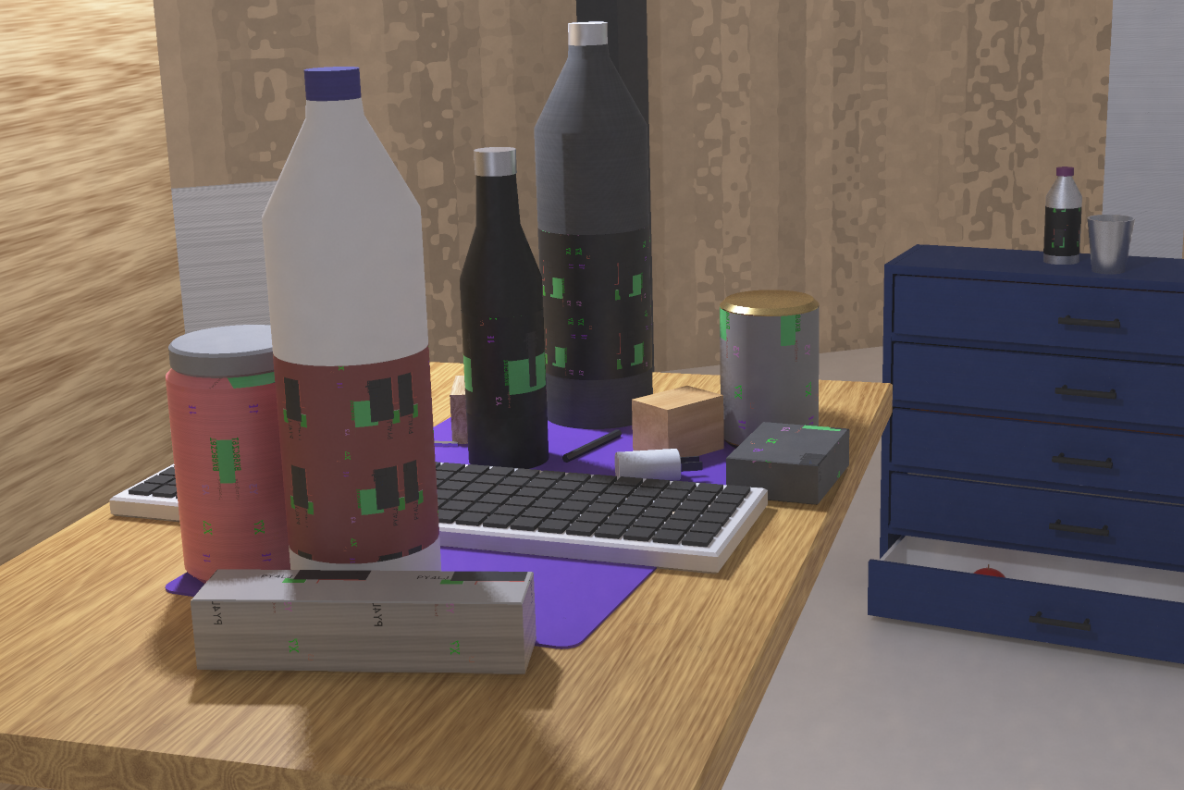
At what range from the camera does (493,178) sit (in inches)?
47.05

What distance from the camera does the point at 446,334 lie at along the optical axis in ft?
15.134

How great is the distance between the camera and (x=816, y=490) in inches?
44.94

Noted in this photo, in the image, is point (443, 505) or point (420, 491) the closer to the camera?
point (420, 491)

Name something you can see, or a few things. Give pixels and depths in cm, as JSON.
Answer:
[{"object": "bottle", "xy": [351, 344], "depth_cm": 91.9}]

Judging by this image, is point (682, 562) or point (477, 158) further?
point (477, 158)

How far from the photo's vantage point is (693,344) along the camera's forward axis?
4856 mm

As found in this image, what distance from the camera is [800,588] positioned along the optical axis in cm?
103.1

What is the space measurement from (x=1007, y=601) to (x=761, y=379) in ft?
6.005

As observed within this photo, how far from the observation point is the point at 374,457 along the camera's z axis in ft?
3.077

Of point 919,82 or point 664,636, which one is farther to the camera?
point 919,82

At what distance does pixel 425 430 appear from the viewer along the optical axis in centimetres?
96.0

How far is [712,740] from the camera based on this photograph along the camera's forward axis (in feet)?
2.698

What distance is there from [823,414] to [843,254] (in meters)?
3.646

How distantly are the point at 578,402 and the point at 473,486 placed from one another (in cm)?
19.5

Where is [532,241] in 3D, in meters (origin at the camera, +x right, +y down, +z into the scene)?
(-0.163, -0.419, 4.627)

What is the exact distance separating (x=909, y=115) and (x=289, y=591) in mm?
4230

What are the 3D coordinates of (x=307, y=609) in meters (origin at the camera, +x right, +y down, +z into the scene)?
(-0.151, 0.114, 0.899)
